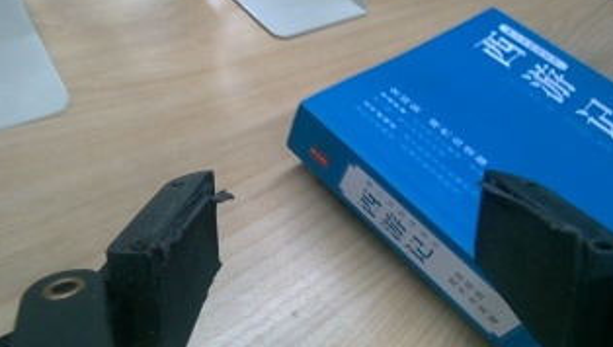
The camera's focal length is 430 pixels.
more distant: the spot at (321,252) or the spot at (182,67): the spot at (182,67)
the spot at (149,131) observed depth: 22 centimetres
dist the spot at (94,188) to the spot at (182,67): 9 centimetres
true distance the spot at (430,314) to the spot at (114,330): 15 centimetres
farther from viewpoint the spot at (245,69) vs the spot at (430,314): the spot at (245,69)
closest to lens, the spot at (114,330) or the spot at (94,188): the spot at (114,330)
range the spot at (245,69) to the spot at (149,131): 7 centimetres
